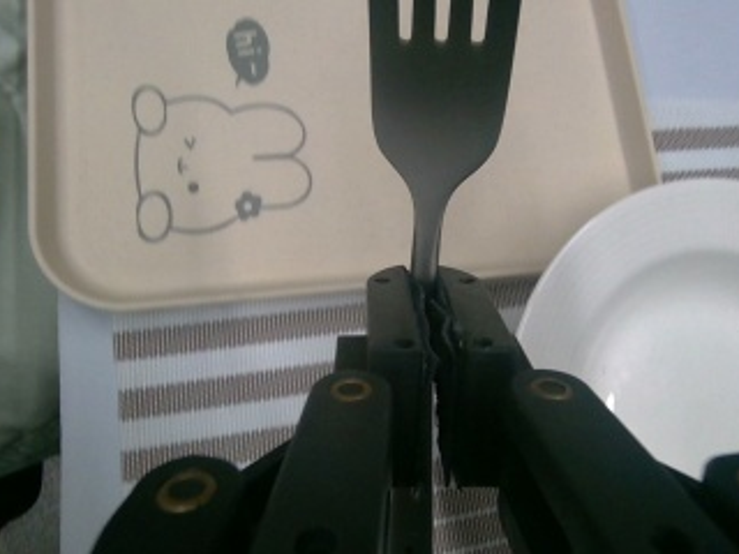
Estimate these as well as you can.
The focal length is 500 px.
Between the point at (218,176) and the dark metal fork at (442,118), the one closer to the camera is the dark metal fork at (442,118).
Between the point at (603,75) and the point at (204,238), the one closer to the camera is the point at (204,238).
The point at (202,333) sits 7.9 inches from the camera.
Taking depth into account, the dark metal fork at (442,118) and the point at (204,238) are 5.5 inches apart.
